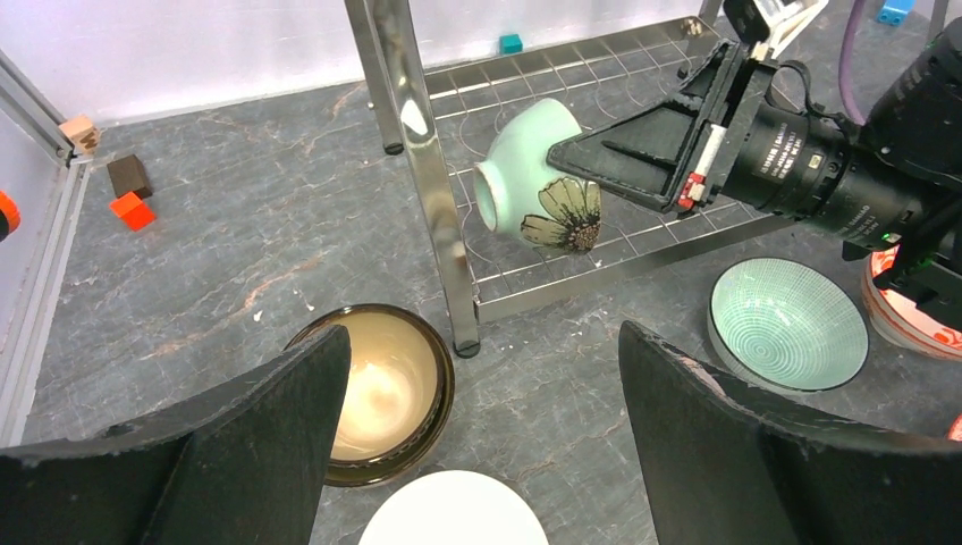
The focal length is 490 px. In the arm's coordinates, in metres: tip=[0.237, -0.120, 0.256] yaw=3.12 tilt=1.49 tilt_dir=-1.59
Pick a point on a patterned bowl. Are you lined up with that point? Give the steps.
Patterned bowl: at (903, 324)
Spot straight below the gripper: (492, 479)
Error right in the picture ~ 0.305 m
Error up in the picture ~ 0.104 m
Picture right, in the arm's axes = (cos(yaw), sin(yaw)) = (cos(3.12), sin(3.12)) = (-1.000, 0.022)
Picture up, in the arm's axes = (-sin(yaw), cos(yaw)) = (-0.022, -1.000)
Move = error right * picture right + error up * picture up = 0.305 * (-1.000, 0.022) + 0.104 * (-0.022, -1.000) = (-0.307, -0.097) m
Goal = tip + move = (0.237, -0.120) + (-0.307, -0.097) = (-0.070, -0.217) m
Distance to move = sqrt((-0.307)**2 + (-0.097)**2) = 0.322 m
Lined up (within 0.02 m)? 0.322 >= 0.02, so no
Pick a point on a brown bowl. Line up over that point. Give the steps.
Brown bowl: at (398, 396)
Spot straight below the gripper: (492, 479)
Error right in the picture ~ -0.070 m
Error up in the picture ~ 0.066 m
Picture right, in the arm's axes = (cos(yaw), sin(yaw)) = (cos(3.12), sin(3.12)) = (-1.000, 0.022)
Picture up, in the arm's axes = (-sin(yaw), cos(yaw)) = (-0.022, -1.000)
Move = error right * picture right + error up * picture up = -0.070 * (-1.000, 0.022) + 0.066 * (-0.022, -1.000) = (0.069, -0.068) m
Goal = tip + move = (0.237, -0.120) + (0.069, -0.068) = (0.306, -0.188) m
Distance to move = sqrt(0.069**2 + (-0.068)**2) = 0.097 m
Lined up to begin with (within 0.02 m)? 0.097 >= 0.02, so no
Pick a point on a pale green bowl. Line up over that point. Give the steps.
Pale green bowl: at (786, 324)
Spot straight below the gripper: (492, 479)
Error right in the picture ~ 0.243 m
Error up in the picture ~ 0.124 m
Picture right, in the arm's axes = (cos(yaw), sin(yaw)) = (cos(3.12), sin(3.12)) = (-1.000, 0.022)
Picture up, in the arm's axes = (-sin(yaw), cos(yaw)) = (-0.022, -1.000)
Move = error right * picture right + error up * picture up = 0.243 * (-1.000, 0.022) + 0.124 * (-0.022, -1.000) = (-0.246, -0.119) m
Goal = tip + move = (0.237, -0.120) + (-0.246, -0.119) = (-0.009, -0.239) m
Distance to move = sqrt((-0.246)**2 + (-0.119)**2) = 0.273 m
Lined up to begin with (within 0.02 m)? 0.273 >= 0.02, so no
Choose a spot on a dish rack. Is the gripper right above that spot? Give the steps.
Dish rack: at (492, 284)
Spot straight below the gripper: (492, 479)
Error right in the picture ~ 0.001 m
Error up in the picture ~ 0.181 m
Picture right, in the arm's axes = (cos(yaw), sin(yaw)) = (cos(3.12), sin(3.12)) = (-1.000, 0.022)
Picture up, in the arm's axes = (-sin(yaw), cos(yaw)) = (-0.022, -1.000)
Move = error right * picture right + error up * picture up = 0.001 * (-1.000, 0.022) + 0.181 * (-0.022, -1.000) = (-0.005, -0.181) m
Goal = tip + move = (0.237, -0.120) + (-0.005, -0.181) = (0.232, -0.301) m
Distance to move = sqrt((-0.005)**2 + (-0.181)**2) = 0.181 m
Lined up (within 0.02 m)? 0.181 >= 0.02, so no
